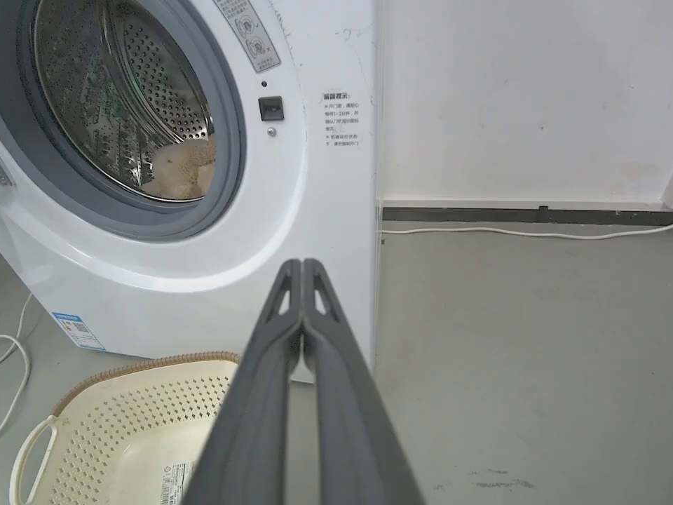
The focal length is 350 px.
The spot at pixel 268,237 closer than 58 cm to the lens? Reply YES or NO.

YES

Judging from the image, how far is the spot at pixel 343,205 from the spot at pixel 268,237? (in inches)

roughly 4.4 in

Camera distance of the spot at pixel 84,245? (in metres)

It's about 0.476 m away.

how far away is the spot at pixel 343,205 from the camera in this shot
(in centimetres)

Depth: 35.1 cm.

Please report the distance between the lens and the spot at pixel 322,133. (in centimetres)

It's 30.7 cm away.

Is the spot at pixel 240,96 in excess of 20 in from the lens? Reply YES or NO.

NO

